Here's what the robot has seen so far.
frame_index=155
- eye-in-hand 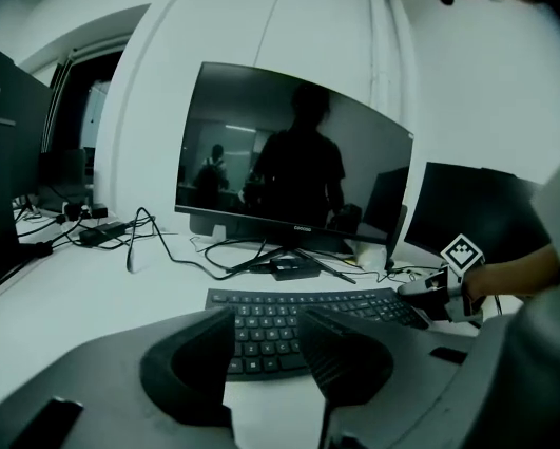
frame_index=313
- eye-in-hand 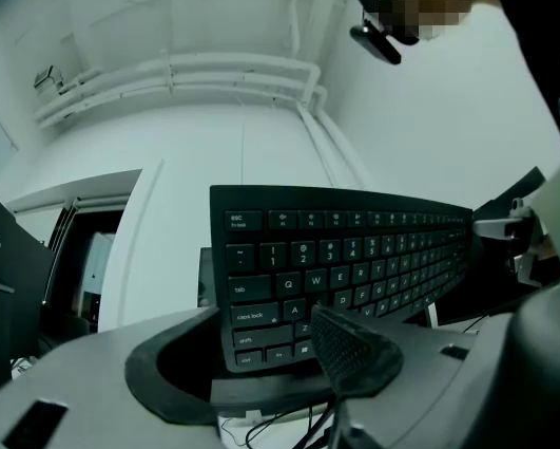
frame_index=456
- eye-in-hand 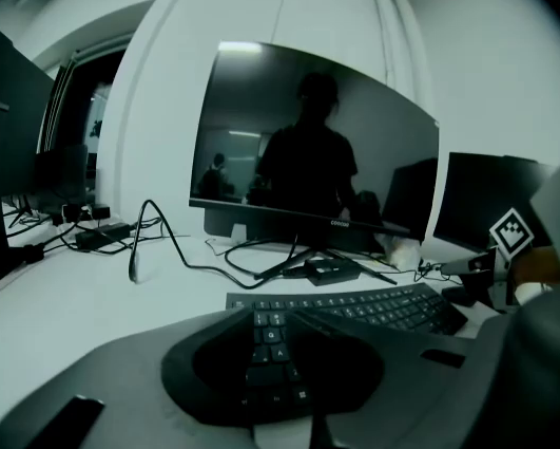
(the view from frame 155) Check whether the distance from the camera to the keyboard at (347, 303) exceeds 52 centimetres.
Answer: no
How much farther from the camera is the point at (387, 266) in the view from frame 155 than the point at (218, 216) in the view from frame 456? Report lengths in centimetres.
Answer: 16.1 centimetres
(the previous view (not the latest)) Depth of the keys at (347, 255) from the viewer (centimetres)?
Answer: 10.0 centimetres
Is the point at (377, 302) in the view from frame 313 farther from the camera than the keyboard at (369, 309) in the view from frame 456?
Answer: no
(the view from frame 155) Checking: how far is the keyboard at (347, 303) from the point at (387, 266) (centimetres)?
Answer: 40.1 centimetres
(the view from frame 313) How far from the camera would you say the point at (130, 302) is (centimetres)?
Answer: 40.5 centimetres
